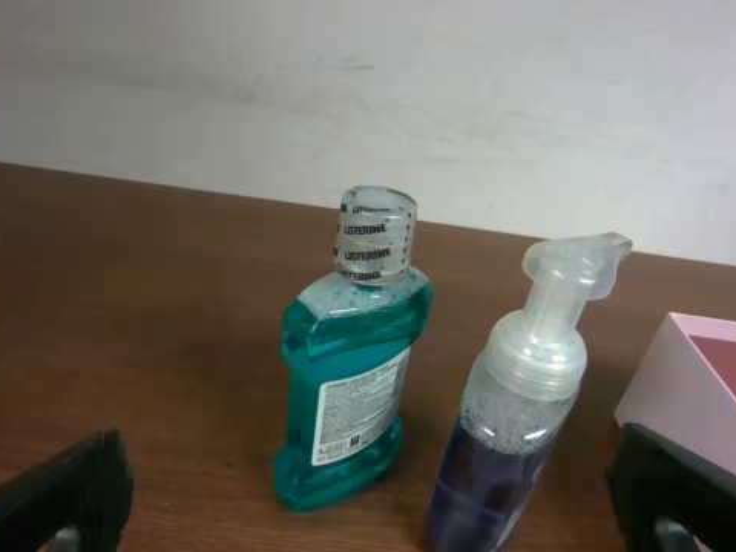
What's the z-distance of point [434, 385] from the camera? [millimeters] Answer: approximately 367 mm
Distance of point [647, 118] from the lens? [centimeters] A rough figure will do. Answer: approximately 55 cm
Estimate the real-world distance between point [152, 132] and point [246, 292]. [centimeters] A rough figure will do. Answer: approximately 28 cm
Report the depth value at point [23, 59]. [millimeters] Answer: approximately 562 mm
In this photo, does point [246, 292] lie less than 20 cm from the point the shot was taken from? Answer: no
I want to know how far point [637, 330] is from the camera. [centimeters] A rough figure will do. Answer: approximately 47 cm
